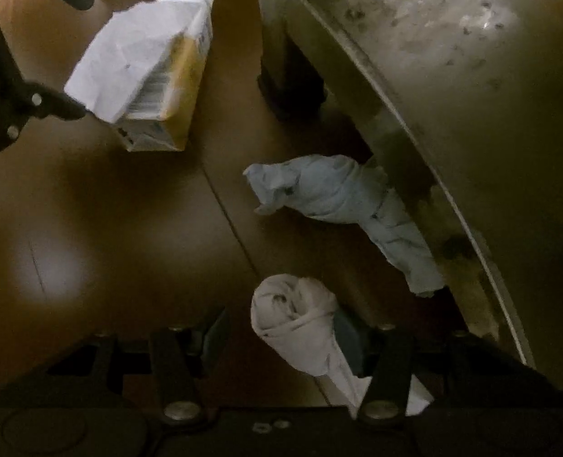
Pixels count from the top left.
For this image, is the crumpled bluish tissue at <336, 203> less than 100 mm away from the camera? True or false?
False
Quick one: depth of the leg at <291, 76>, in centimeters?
17.8 cm
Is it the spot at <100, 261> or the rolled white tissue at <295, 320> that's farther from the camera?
The spot at <100, 261>
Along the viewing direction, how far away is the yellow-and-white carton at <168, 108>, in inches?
6.6 in
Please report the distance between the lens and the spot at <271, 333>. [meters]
0.160 m
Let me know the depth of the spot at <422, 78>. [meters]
0.103 m
